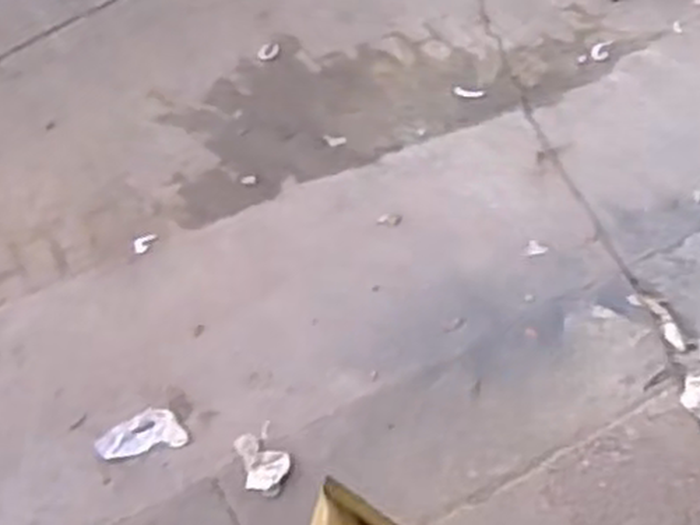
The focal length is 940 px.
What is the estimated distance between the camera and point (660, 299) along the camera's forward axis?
2.041 m

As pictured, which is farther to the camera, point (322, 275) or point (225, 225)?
point (225, 225)

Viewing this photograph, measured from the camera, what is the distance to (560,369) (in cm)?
191.2

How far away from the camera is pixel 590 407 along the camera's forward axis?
1.838 metres

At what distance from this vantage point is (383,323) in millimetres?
2076

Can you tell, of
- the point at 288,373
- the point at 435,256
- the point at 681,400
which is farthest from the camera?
the point at 435,256

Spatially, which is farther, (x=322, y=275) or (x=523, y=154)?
(x=523, y=154)

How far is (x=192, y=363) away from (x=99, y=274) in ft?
1.571

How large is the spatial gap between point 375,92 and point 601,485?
158.2 centimetres

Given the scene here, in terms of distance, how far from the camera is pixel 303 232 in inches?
96.95

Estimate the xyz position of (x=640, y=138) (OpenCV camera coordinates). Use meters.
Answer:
(0.814, -0.346, 2.594)

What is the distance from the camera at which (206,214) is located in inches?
102.21

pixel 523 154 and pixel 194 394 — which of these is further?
pixel 523 154

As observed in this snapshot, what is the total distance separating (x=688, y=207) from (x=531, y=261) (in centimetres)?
42.5

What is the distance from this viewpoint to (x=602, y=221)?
2256mm

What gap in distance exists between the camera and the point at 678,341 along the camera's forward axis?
76.07 inches

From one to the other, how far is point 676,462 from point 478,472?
372 mm

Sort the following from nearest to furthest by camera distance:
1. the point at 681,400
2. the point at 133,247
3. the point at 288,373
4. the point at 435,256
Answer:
the point at 681,400, the point at 288,373, the point at 435,256, the point at 133,247

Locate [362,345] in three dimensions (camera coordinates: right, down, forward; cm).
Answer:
(2.7, 18.0, 202.7)

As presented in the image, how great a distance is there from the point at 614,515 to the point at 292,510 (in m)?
0.586

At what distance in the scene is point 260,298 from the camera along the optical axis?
225.4cm

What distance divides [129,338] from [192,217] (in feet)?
1.667

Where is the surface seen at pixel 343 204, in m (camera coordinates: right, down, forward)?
(-0.019, -0.158, 2.547)
